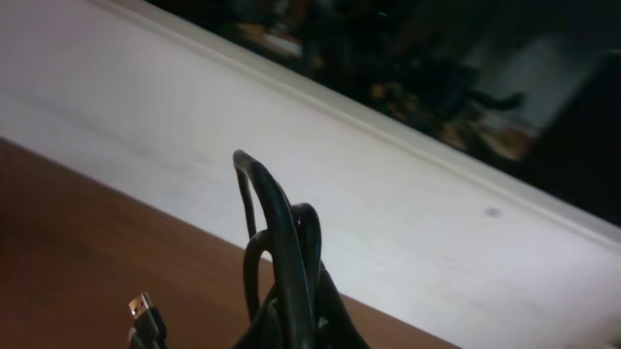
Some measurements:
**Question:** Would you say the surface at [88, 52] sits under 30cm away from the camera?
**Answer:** No

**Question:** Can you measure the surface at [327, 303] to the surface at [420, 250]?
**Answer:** 61.0cm

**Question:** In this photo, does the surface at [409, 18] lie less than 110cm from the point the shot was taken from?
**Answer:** Yes

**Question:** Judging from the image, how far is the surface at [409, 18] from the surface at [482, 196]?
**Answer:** 32.8cm

